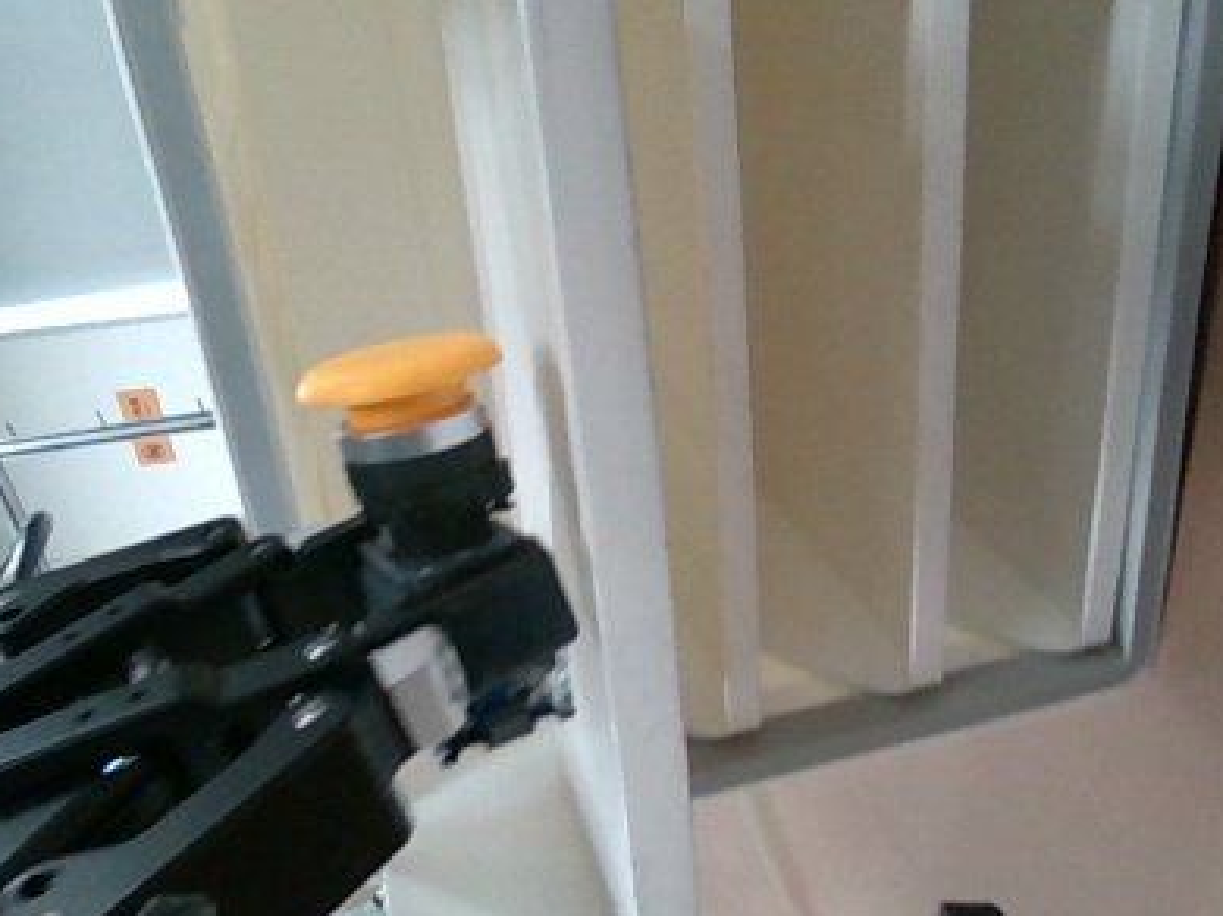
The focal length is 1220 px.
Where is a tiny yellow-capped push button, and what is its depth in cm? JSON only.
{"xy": [409, 384], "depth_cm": 24.4}
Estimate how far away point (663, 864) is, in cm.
26.9
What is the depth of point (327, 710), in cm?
21.2
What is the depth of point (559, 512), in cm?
29.1
